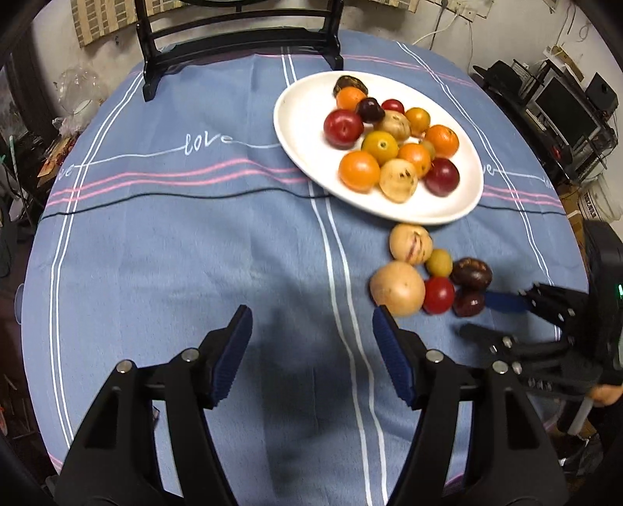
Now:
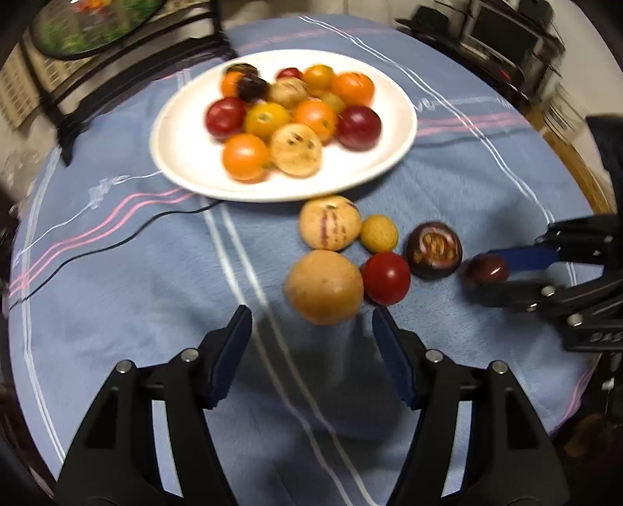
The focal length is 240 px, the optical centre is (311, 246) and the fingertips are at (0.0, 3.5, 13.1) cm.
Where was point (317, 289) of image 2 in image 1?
[399, 290]
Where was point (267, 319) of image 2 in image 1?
[347, 302]
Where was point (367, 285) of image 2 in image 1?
[425, 297]
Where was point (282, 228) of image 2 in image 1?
[372, 235]
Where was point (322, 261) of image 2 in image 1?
[406, 271]
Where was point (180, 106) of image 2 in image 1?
[294, 95]
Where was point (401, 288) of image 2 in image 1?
[446, 306]
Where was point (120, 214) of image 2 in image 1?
[221, 171]
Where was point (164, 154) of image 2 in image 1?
[286, 136]
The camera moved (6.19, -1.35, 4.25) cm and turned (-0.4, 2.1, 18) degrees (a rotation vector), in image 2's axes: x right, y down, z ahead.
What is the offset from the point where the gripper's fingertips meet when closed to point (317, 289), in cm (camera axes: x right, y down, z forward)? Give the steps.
Same point in image 1: (399, 290)
Lens distortion: too large to triangulate
Depth by eye ≈ 12.4 cm
Right of the camera = (x - centre x) × depth / focal length = (317 - 311) × 12.4 / 240 = 0.3 cm
Down from the camera = (y - centre y) × depth / focal length = (289 - 246) × 12.4 / 240 = 2.2 cm
Offset = (right, down, depth) - fingertips = (0.3, 2.2, 12.4) - (0.0, 3.5, 13.1) = (0.3, -1.3, -0.7) cm
Between the fingers? maybe
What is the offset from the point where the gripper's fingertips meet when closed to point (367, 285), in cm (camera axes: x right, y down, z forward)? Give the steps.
Same point in image 1: (425, 297)
Lens distortion: too large to triangulate
Depth by eye ≈ 13.5 cm
Right of the camera ≈ 3.3 cm
Down from the camera ≈ 2.3 cm
Offset = (right, down, depth) - fingertips = (3.3, 2.3, 13.5) - (0.0, 3.5, 13.1) = (3.3, -1.2, 0.4) cm
Between the fingers? maybe
